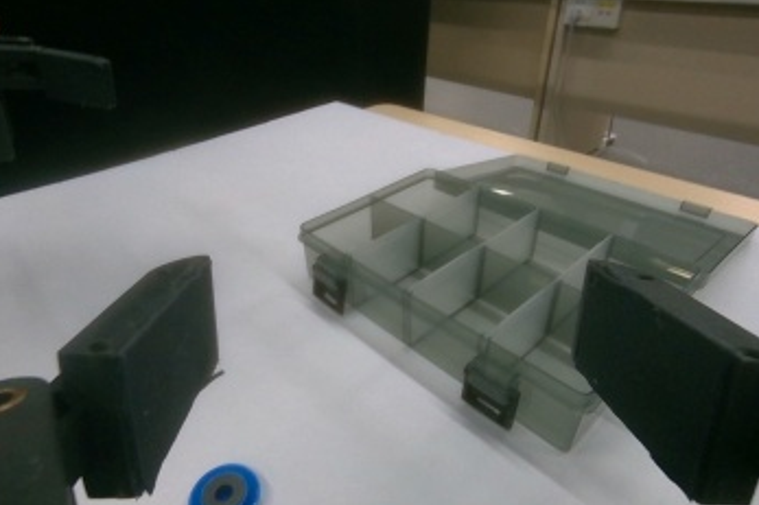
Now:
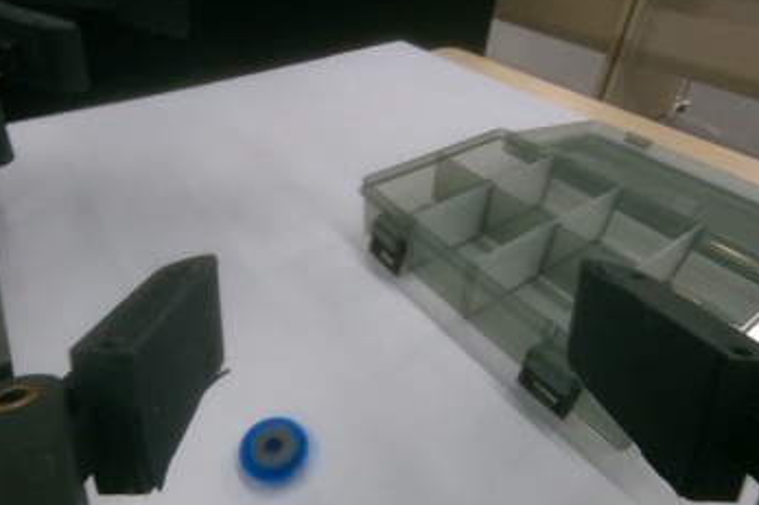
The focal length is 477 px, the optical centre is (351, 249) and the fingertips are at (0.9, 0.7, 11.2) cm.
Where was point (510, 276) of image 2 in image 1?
[448, 302]
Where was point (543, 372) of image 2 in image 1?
[482, 386]
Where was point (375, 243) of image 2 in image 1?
[317, 286]
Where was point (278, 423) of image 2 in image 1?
[229, 469]
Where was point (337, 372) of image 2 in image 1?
[287, 413]
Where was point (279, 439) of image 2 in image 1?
[230, 486]
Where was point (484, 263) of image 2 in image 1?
[417, 290]
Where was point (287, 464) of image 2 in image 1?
out of view
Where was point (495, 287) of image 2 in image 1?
[433, 313]
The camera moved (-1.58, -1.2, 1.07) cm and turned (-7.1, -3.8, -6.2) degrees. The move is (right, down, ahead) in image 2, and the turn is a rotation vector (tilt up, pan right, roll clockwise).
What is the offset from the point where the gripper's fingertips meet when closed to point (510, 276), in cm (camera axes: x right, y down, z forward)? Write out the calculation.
Match in image 1: (448, 302)
Lens distortion: small
Without the rotation = (448, 302) rotated by (7.1, 3.8, 6.2) degrees = (477, 255)
Disparity in x = 477 − 510 = -33 px
Pixels from centre = 477 − 351 = 126 px
Depth = (focal length × move right − pixels from centre × move ahead) / disparity = (477 × (-1.58) − 126 × 1.07) / (-33) = (-753.66 − 134.82) / (-33) = -888.48 / (-33) = 26.9 cm
Right of the camera = (x − centre x) × depth / focal length = (510 − 351) × 26.9 / 477 = 9.0 cm
Down from the camera = (y − centre y) × depth / focal length = (276 − 249) × 26.9 / 477 = 1.5 cm
Offset = (right, down, depth) − fingertips = (9.0, 1.5, 26.9) − (0.9, 0.7, 11.2) = (8.1, 0.8, 15.7) cm
Between the fingers? no
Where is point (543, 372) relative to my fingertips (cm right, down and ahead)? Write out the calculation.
Match in image 1: (482, 386)
Lens distortion: small
Without the rotation = (482, 386) rotated by (7.1, 3.8, 6.2) degrees = (500, 341)
Disparity in x = 500 − 543 = -43 px
Pixels from centre = 500 − 351 = 149 px
Depth = (focal length × move right − pixels from centre × move ahead) / disparity = (477 × (-1.58) − 149 × 1.07) / (-43) = (-753.66 − 159.43) / (-43) = -913.09 / (-43) = 21.2 cm
Right of the camera = (x − centre x) × depth / focal length = (543 − 351) × 21.2 / 477 = 8.5 cm
Down from the camera = (y − centre y) × depth / focal length = (372 − 249) × 21.2 / 477 = 5.5 cm
Offset = (right, down, depth) − fingertips = (8.5, 5.5, 21.2) − (0.9, 0.7, 11.2) = (7.6, 4.8, 10.0) cm
Between the fingers? no
